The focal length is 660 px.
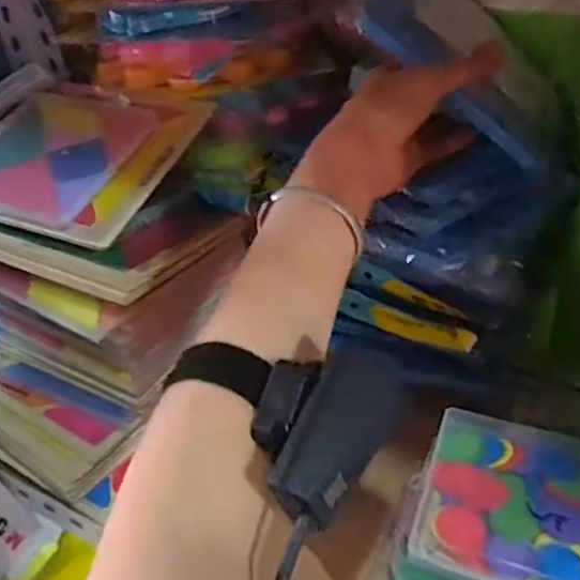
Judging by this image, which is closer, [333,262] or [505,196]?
[333,262]

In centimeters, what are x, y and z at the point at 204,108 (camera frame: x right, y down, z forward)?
(-6.1, -13.1, 47.1)

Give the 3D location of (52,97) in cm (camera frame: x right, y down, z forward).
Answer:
(-18.3, -14.8, 50.2)

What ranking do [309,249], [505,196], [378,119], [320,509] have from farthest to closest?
1. [505,196]
2. [378,119]
3. [309,249]
4. [320,509]

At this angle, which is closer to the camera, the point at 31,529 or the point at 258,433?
the point at 258,433

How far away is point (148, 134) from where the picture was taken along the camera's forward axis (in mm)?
471

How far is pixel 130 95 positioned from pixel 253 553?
1.205ft

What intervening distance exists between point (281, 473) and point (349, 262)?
138mm

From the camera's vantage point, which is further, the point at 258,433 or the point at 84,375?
the point at 84,375

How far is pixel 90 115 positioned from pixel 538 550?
0.405 metres

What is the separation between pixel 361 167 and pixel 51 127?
9.62 inches

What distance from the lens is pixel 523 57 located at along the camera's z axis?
520 millimetres

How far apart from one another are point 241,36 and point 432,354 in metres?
0.282

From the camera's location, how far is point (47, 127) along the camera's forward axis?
476mm

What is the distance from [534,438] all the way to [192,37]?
366 millimetres

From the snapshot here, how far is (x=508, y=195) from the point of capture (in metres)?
0.436

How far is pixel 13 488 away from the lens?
18.93 inches

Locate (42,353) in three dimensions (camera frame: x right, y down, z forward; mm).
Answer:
(-190, 49, 510)

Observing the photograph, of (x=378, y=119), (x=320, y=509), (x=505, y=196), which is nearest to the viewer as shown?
(x=320, y=509)

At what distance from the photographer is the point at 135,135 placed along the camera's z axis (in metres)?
0.476

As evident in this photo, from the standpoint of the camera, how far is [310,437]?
0.251 metres

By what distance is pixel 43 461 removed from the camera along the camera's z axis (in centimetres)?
45.4

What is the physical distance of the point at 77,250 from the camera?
41.6cm
